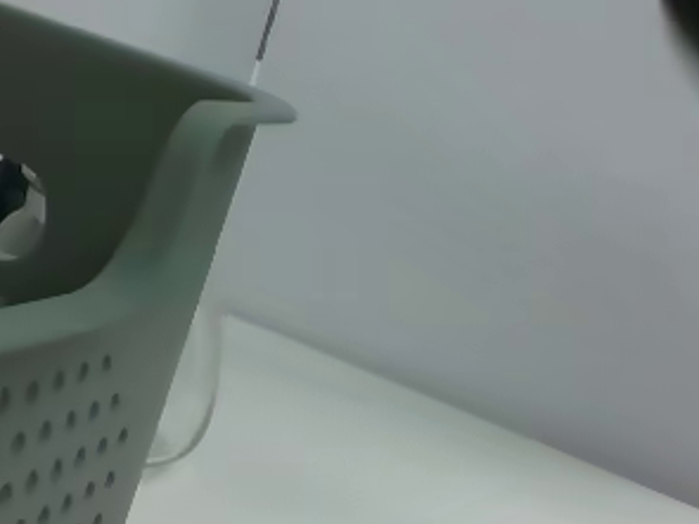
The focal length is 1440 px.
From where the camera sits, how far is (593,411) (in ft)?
2.84

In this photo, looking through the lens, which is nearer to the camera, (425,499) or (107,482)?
(107,482)

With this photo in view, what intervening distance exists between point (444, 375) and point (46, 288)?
0.54 m

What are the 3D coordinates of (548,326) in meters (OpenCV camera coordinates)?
(0.117, 0.038, 0.868)

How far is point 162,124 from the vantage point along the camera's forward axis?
0.35 m

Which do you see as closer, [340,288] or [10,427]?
[10,427]

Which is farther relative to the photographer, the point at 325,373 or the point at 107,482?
the point at 325,373

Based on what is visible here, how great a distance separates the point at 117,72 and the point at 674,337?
0.56 metres

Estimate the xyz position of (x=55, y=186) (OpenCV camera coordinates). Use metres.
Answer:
(-0.074, -0.019, 0.361)

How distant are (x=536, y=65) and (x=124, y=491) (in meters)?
0.58

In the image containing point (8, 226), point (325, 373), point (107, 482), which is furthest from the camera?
point (325, 373)

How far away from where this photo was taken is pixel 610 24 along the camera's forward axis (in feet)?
2.75

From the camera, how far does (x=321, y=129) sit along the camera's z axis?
89.0 cm

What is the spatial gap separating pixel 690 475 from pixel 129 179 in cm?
58.1

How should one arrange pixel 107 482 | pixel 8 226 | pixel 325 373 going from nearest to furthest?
pixel 107 482
pixel 8 226
pixel 325 373

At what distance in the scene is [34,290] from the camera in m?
0.37

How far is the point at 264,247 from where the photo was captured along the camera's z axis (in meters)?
0.91

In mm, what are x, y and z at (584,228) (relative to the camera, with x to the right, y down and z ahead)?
(135, -19, 856)

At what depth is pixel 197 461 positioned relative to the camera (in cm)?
63.9

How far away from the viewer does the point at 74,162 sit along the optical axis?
35.9 cm

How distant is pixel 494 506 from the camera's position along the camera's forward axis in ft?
2.33

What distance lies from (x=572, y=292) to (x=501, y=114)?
112 mm

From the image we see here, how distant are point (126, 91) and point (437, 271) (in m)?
0.54
